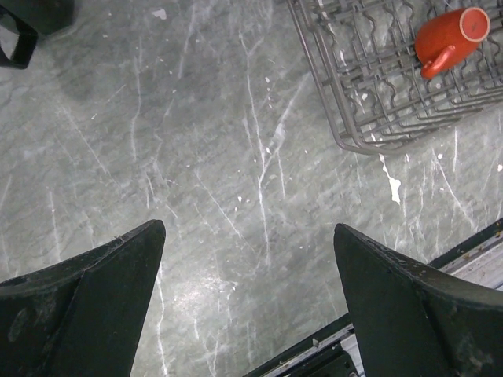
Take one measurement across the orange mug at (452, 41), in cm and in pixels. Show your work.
True size ≈ 5.8 cm
Edges: (438, 16), (462, 59)
Apparent size = √((462 - 438)² + (59 - 16)²) = 49 px
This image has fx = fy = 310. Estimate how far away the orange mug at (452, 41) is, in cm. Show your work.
Distance = focal length · true size / apparent size = 310 · 5.8 / 49 = 36.7 cm
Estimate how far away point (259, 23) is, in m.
0.35
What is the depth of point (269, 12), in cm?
35.5
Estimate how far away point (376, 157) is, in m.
0.40
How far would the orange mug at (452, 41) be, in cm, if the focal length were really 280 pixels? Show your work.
Distance = focal length · true size / apparent size = 280 · 5.8 / 49 = 33.1 cm
